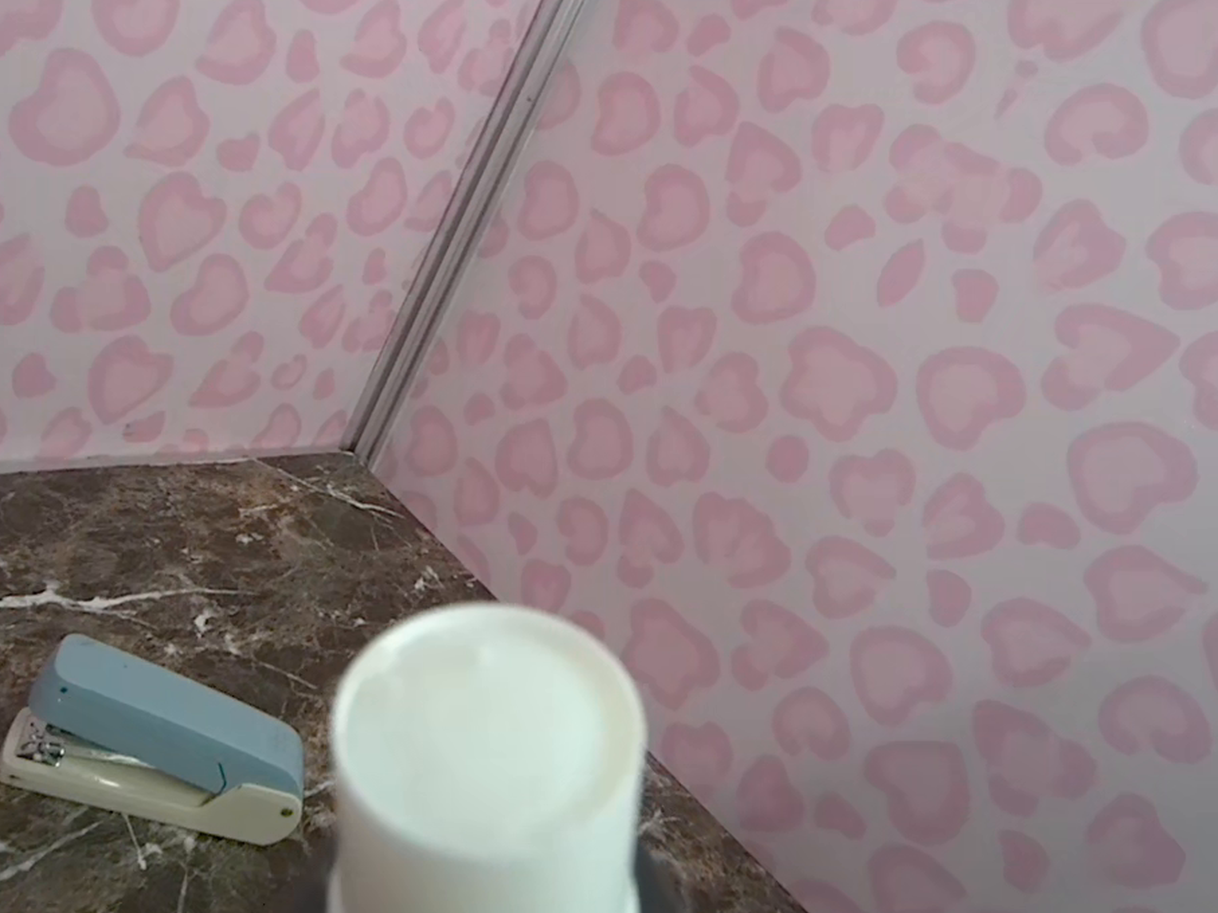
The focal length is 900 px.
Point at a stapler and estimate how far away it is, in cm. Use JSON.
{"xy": [128, 737], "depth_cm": 44.5}
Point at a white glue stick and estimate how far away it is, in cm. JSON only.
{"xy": [486, 709], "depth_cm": 6.6}
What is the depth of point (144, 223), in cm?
66.7
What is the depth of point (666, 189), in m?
0.81
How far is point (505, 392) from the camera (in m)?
0.90
